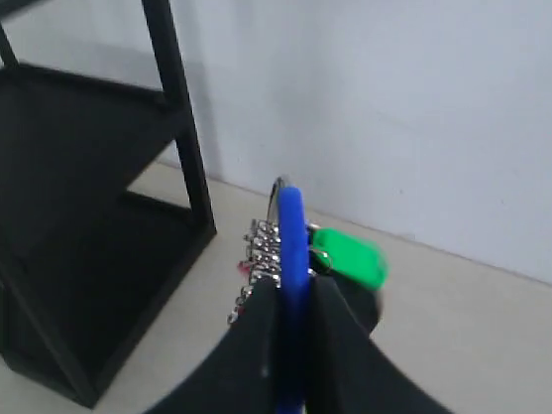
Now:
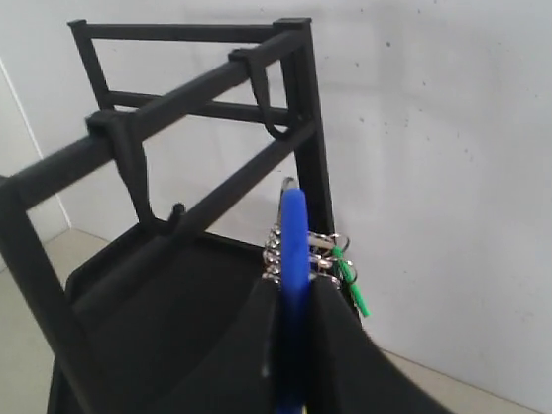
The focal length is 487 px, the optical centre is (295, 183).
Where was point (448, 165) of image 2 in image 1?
[284, 8]
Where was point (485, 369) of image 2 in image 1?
[323, 197]
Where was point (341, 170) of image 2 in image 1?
[198, 18]
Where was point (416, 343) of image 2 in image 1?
[272, 181]
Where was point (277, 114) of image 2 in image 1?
out of view
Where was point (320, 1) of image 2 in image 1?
out of view
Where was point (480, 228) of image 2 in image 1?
[312, 68]
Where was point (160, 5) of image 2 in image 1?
out of view
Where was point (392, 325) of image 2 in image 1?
[253, 167]
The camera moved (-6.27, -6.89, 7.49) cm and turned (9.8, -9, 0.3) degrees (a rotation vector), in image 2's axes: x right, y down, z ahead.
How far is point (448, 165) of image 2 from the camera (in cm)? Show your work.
In image 1: (284, 8)
Lens distortion: small
Without the rotation = (284, 8) rotated by (-9.8, 9, -0.3) degrees = (359, 96)
Shift in x = 359 − 448 = -89 px
Pixels from centre = 359 − 295 = 64 px
Depth = (focal length × move right − pixels from centre × move ahead) / shift = (487 × (-6.27) − 64 × 7.49) / (-89) = (-3053.49 − 479.36) / (-89) = -3532.85 / (-89) = 39.7 cm
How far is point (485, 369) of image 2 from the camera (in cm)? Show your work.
In image 1: (323, 197)
Lens distortion: small
Without the rotation = (323, 197) rotated by (-9.8, 9, -0.3) degrees = (403, 283)
Shift in y = 283 − 369 = -86 px
Pixels from centre = 283 − 183 = 100 px
Depth = (focal length × move down − pixels from centre × move ahead) / shift = (487 × (-6.89) − 100 × 7.49) / (-86) = (-3355.43 − 749) / (-86) = -4104.43 / (-86) = 47.7 cm
